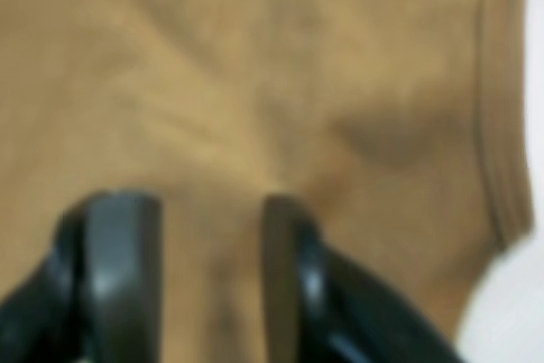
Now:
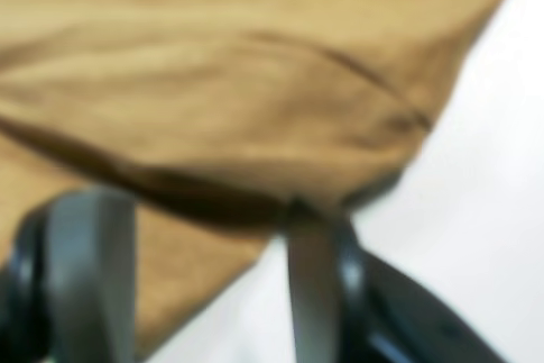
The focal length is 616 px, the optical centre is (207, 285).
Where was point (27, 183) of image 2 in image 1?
out of view
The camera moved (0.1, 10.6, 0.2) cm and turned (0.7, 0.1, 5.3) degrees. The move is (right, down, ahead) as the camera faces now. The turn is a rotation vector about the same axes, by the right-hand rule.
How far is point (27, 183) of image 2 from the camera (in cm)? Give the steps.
Match in image 1: out of view, so can't triangulate
Estimated depth ≈ 16.9 cm
